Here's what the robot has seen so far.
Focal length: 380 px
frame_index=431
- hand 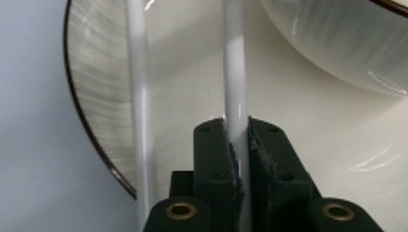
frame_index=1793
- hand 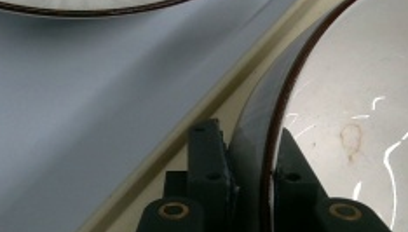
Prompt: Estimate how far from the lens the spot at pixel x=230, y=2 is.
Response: About 15.9 cm

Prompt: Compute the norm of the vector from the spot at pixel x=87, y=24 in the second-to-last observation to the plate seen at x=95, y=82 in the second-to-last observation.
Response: About 2.4 cm

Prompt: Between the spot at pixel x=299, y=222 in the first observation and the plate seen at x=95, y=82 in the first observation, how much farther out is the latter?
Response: About 5.6 cm

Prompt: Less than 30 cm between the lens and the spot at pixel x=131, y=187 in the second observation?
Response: Yes

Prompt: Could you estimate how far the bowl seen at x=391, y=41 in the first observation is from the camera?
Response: About 9.3 cm

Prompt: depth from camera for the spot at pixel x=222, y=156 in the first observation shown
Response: About 8.6 cm

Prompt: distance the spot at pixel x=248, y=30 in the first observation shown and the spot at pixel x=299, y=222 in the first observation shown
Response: About 10.7 cm

